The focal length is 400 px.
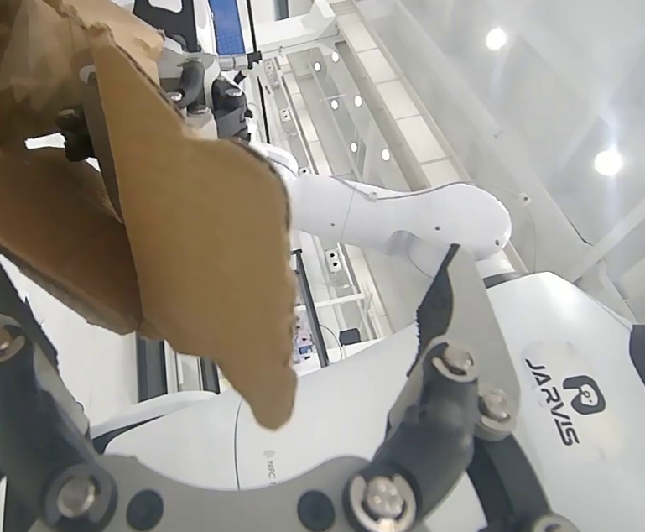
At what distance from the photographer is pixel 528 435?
0.376m

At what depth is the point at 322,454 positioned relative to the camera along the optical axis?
441mm

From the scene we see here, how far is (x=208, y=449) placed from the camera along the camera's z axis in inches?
18.29

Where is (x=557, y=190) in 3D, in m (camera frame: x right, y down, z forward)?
(2.505, -0.819, 4.769)

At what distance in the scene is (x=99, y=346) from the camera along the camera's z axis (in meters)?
1.783

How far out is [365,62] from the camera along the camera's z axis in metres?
6.026

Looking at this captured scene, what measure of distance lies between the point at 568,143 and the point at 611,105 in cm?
55.3

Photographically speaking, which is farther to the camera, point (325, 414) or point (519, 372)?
point (325, 414)

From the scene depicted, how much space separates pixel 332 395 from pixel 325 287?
5359 millimetres

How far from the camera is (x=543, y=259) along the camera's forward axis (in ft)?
16.828

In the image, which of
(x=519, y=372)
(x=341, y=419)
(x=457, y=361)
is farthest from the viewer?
(x=341, y=419)

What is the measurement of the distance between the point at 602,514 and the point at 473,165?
18.463 feet

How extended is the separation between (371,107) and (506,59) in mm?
2002

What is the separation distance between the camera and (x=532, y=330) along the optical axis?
1.389 ft

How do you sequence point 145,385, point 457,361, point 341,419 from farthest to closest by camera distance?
point 145,385 → point 341,419 → point 457,361

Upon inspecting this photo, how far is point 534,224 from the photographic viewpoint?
5047 millimetres

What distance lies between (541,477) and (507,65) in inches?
207.48

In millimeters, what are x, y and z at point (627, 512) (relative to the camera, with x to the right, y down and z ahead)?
(239, 193, 361)

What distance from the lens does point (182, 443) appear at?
1.554ft

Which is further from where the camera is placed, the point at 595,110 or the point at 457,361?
the point at 595,110

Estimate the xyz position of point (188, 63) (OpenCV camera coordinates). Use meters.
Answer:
(-0.058, -0.090, 0.164)

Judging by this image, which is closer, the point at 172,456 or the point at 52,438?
the point at 52,438

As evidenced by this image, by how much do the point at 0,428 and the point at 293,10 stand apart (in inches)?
296.49
